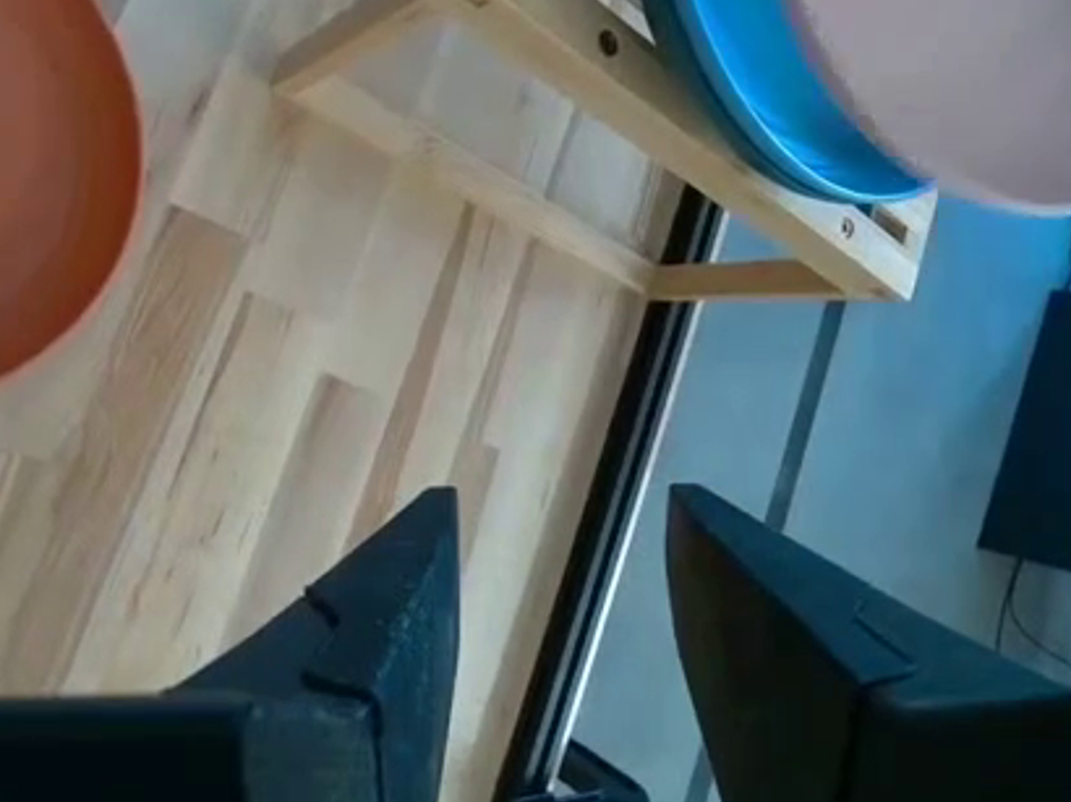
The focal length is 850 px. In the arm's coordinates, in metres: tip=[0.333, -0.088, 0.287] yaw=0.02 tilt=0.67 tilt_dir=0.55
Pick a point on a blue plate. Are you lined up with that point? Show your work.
Blue plate: pixel (719, 22)
Where the gripper would land if lowered straight down: (122, 397)
Error right in the picture ≈ 0.111 m
Error up in the picture ≈ 0.110 m
Picture right, in the arm's axes = (cos(yaw), sin(yaw)) = (cos(0.02), sin(0.02)) = (1.000, 0.020)
Picture up, in the arm's axes = (-sin(yaw), cos(yaw)) = (-0.020, 1.000)
Move = error right × picture right + error up × picture up = 0.111 × (1.000, 0.020) + 0.110 × (-0.020, 1.000) = (0.109, 0.112) m
New position = tip + move = (0.333, -0.088) + (0.109, 0.112) = (0.442, 0.024) m
Distance to move = √(0.109² + 0.112²) = 0.156 m
Lined up (within 0.02 m)? 0.156 ≥ 0.02, so no
